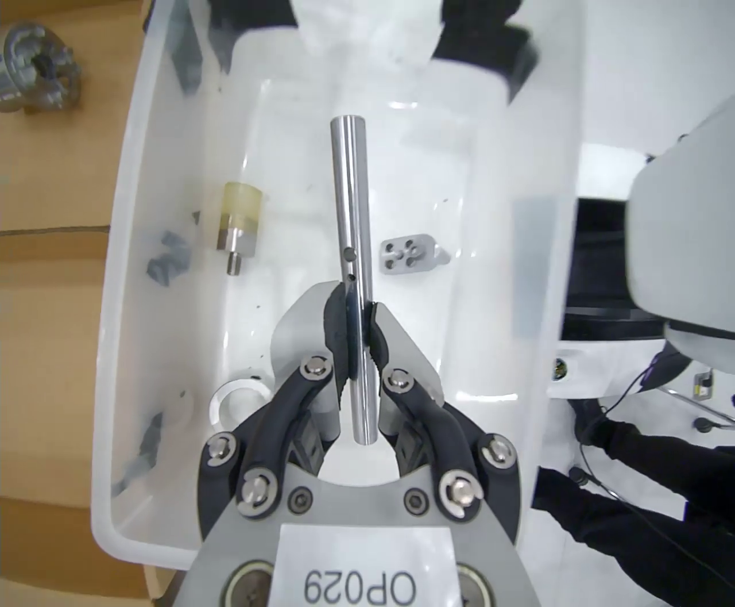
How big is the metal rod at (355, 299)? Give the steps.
True span ≈ 14.9 cm
Edge pixels: (347, 115), (363, 444)
Span in pixels = √((363 − 347)² + (444 − 115)²) = 329 px
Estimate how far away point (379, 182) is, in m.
0.203
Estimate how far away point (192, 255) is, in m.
0.158
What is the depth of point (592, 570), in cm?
98.7
